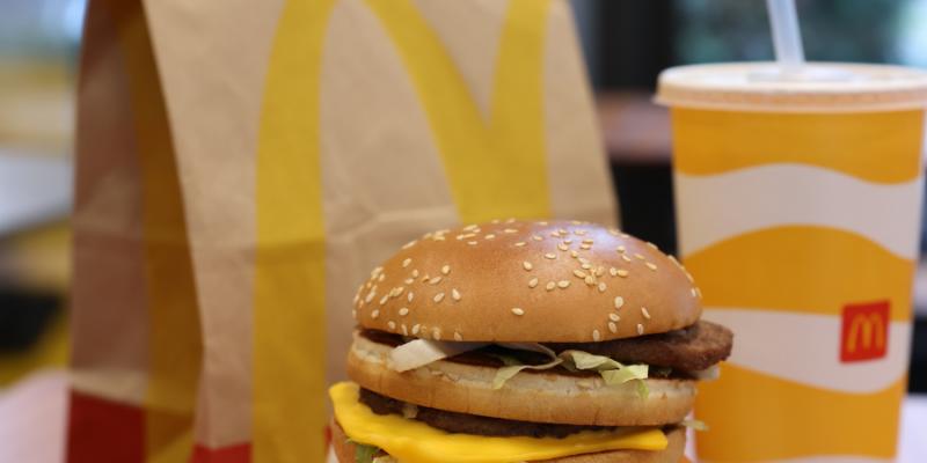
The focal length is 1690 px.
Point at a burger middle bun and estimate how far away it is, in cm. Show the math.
Pixel: (518, 391)
Edge pixels: (348, 374), (688, 409)
Apparent span = √((688 − 348)² + (409 − 374)²) = 342 px
Physical span ≈ 9.0 cm
Distance = focal length × physical span / apparent span = 1690 × 9.0 / 342 = 44.5 cm
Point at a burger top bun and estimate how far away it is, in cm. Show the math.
Pixel: (527, 285)
Edge pixels: (357, 292), (691, 285)
Apparent span = √((691 − 357)² + (292 − 285)²) = 334 px
Physical span ≈ 8.9 cm
Distance = focal length × physical span / apparent span = 1690 × 8.9 / 334 = 45.0 cm
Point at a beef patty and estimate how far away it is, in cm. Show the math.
Pixel: (639, 348)
Edge pixels: (367, 338), (729, 348)
Apparent span = √((729 − 367)² + (348 − 338)²) = 362 px
Physical span ≈ 9.8 cm
Distance = focal length × physical span / apparent span = 1690 × 9.8 / 362 = 45.8 cm
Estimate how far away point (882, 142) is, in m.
0.523
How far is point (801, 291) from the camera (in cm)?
52.6
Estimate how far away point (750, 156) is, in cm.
52.5
